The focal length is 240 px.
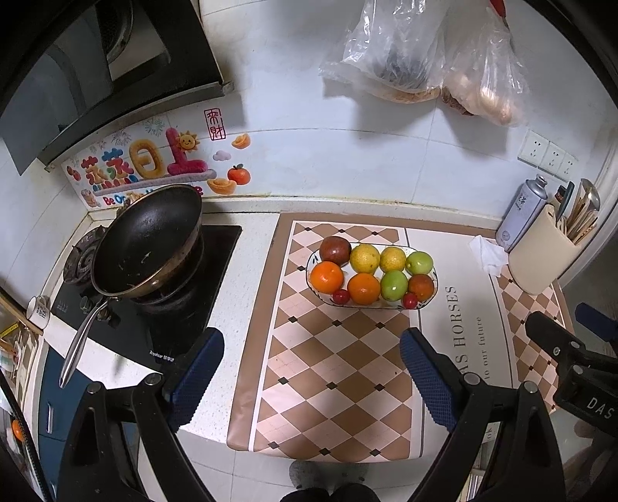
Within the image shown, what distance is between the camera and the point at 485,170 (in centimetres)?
43.2

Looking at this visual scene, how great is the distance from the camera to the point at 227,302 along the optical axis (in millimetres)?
462

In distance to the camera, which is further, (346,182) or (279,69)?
(346,182)

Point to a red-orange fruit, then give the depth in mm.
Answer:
(421, 288), 400 mm

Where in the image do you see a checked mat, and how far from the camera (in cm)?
(336,367), 37.8 cm

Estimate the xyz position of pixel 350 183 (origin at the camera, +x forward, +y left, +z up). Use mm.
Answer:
(542, -95, 189)

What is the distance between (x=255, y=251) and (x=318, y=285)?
19.1 centimetres

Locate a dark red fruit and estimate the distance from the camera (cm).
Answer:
[335, 250], 44.9 cm

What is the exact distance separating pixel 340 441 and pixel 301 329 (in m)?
0.215

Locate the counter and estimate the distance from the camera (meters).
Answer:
[251,247], 0.549 meters

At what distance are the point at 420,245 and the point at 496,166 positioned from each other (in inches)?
11.75

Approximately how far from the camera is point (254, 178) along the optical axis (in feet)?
1.817

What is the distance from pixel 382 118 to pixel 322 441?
1.953ft

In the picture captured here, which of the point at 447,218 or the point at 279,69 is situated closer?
the point at 279,69

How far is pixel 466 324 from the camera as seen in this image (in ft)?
1.324

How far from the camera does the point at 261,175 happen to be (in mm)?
545

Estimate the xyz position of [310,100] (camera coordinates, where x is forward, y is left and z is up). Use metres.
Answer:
(0.383, 0.001, 0.314)

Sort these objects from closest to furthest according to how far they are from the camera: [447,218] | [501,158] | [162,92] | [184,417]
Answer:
[184,417] → [162,92] → [501,158] → [447,218]

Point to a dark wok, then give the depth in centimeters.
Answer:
(149,241), 49.1 centimeters

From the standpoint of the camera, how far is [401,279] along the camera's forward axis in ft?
1.352

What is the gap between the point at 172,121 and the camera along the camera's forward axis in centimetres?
41.5

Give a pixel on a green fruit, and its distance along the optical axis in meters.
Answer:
(419,263), 0.435 meters

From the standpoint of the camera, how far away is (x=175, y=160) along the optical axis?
50.9 centimetres
